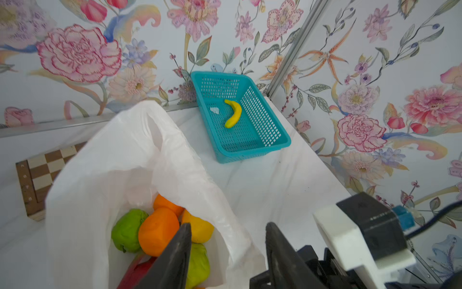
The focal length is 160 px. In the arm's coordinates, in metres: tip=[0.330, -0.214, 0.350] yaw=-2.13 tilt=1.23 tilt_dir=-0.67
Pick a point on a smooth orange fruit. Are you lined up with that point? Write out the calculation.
Smooth orange fruit: at (159, 227)
Going straight down, the gripper lands at: (181, 282)
Offset right in the picture ≈ -0.059 m
Offset up in the picture ≈ 0.068 m
Picture right, in the arm's axes = (cos(yaw), sin(yaw)) = (cos(-2.13), sin(-2.13)) = (-0.531, -0.848)
Picture up, in the arm's axes = (-sin(yaw), cos(yaw)) = (0.848, -0.531)
Move = offset right × picture right + offset up × picture up = -0.059 × (-0.531, -0.848) + 0.068 × (0.848, -0.531) = (0.089, 0.014) m
Goal = tip + move = (0.330, -0.214) + (0.089, 0.014) = (0.419, -0.200) m
Distance to move = √(0.089² + 0.014²) = 0.090 m
Lined up (within 0.02 m)? 0.090 ≥ 0.02, so no
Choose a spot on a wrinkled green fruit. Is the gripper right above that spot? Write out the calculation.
Wrinkled green fruit: at (124, 234)
Going straight down, the gripper lands at: (181, 282)
Offset right in the picture ≈ -0.119 m
Offset up in the picture ≈ 0.060 m
Picture right, in the arm's axes = (cos(yaw), sin(yaw)) = (cos(-2.13), sin(-2.13)) = (-0.531, -0.848)
Picture up, in the arm's axes = (-sin(yaw), cos(yaw)) = (0.848, -0.531)
Move = offset right × picture right + offset up × picture up = -0.119 × (-0.531, -0.848) + 0.060 × (0.848, -0.531) = (0.114, 0.069) m
Goal = tip + move = (0.330, -0.214) + (0.114, 0.069) = (0.444, -0.145) m
Distance to move = √(0.114² + 0.069²) = 0.133 m
Lined up (within 0.02 m)? 0.133 ≥ 0.02, so no
